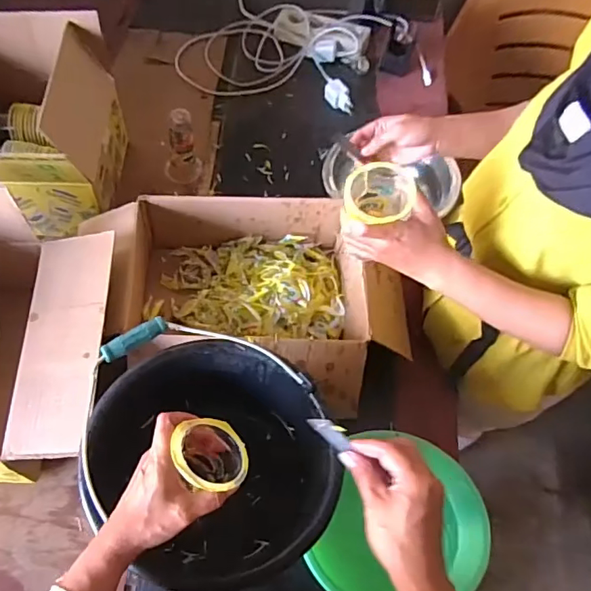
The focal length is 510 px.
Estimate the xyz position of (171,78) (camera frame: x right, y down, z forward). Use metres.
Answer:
(-0.283, -0.469, 1.177)

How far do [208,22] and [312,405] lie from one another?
3.355 ft

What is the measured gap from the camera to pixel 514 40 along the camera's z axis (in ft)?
4.64

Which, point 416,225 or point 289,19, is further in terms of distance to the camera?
point 289,19

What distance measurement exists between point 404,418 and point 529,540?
2.891ft

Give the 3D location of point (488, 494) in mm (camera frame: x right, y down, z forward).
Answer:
(522, 558, 1449)

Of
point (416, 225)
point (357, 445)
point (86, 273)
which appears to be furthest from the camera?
point (86, 273)

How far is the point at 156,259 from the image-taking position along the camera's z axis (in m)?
0.89

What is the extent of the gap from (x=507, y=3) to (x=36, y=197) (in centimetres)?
118.1

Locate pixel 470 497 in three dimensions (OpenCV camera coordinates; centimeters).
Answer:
(22.0, 26.3, 66.9)

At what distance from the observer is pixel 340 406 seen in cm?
74.0

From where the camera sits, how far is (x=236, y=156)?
3.670 ft

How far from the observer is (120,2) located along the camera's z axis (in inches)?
48.96

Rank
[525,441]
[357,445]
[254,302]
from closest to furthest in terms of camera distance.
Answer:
[357,445] < [254,302] < [525,441]

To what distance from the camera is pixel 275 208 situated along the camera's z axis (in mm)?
846

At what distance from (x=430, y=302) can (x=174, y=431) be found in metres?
0.50

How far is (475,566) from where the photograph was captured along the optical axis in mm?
636

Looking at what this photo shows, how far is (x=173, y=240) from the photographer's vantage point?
91.0cm

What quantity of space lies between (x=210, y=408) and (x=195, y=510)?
248 millimetres

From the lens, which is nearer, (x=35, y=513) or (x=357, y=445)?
(x=357, y=445)

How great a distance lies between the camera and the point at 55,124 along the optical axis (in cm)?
73.8

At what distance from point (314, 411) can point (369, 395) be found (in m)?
0.34

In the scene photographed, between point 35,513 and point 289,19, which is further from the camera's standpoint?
point 289,19
